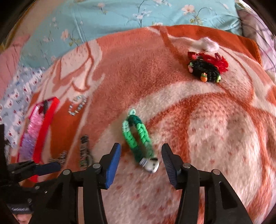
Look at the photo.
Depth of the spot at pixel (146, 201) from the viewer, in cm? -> 9.3
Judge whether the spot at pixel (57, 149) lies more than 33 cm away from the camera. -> no
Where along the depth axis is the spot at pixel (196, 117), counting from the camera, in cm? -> 14.1
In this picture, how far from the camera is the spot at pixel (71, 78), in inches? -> 13.2
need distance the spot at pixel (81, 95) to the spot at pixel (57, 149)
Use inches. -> 7.0
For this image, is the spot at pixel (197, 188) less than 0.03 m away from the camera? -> no
